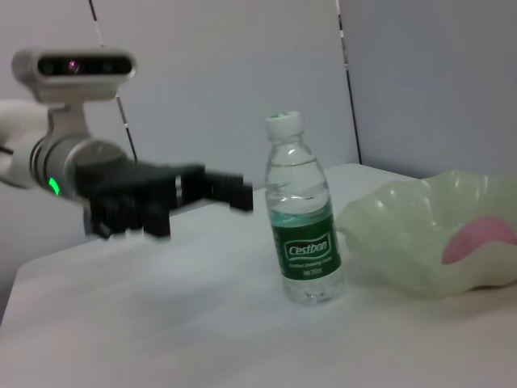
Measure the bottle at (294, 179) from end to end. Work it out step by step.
Physical size: about 17.5 cm
Edge pixels: (281, 114), (318, 301)
Size in the image = sqrt((318 - 281)^2 + (301 - 114)^2) = 191 px
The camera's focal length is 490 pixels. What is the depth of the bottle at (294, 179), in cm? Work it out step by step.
Depth = focal length * physical size / size in the image = 490 * 17.5 / 191 = 44.9 cm
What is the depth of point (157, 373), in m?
0.414
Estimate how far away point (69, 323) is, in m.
0.537
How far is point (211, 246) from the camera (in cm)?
67.0
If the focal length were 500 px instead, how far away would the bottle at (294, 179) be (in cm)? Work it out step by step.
Depth = focal length * physical size / size in the image = 500 * 17.5 / 191 = 45.8 cm
